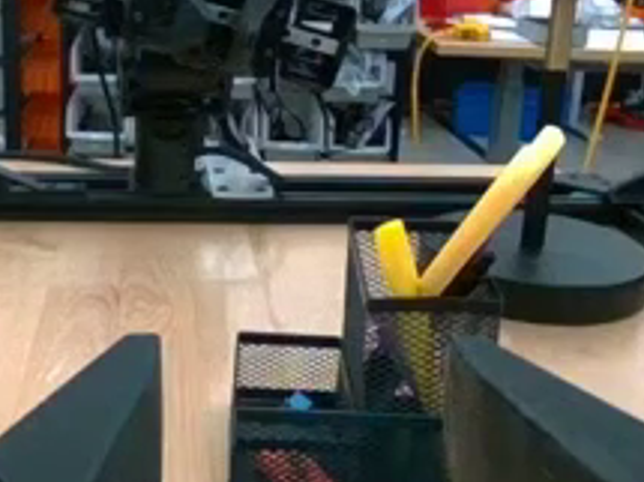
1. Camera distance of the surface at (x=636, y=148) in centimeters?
419.5
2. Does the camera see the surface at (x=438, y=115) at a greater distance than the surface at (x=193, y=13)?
Yes.
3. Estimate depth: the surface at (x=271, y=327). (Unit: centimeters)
58.5
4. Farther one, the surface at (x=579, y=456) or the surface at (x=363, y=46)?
surface at (x=363, y=46)
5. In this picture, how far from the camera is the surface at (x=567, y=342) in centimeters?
59.8
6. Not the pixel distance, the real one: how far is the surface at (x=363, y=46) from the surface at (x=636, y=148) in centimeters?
225.7
